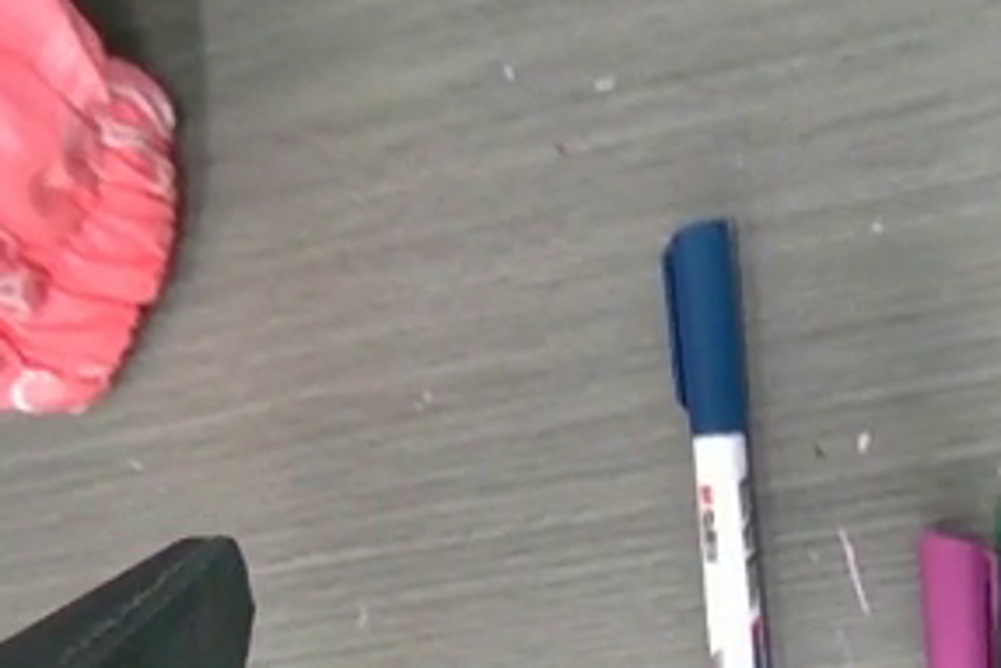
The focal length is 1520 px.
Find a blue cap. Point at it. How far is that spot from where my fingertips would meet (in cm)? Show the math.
Where the fingertips would meet: pixel (609, 580), depth: about 14.9 cm
Blue cap: pixel (705, 253), depth: about 29.2 cm
Forward = object depth - fingertip depth = 29.2 - 14.9 = 14.3 cm
Right of the fingertips: about 1.6 cm
Down from the fingertips: about -4.5 cm
Straight-line distance = sqrt(forward^2 + right^2 + down^2) = sqrt(14.3^2 + 1.6^2 + (-4.5)^2) = 15.1 cm
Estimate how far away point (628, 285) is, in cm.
30.7
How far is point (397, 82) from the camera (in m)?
0.325
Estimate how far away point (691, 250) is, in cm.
29.2
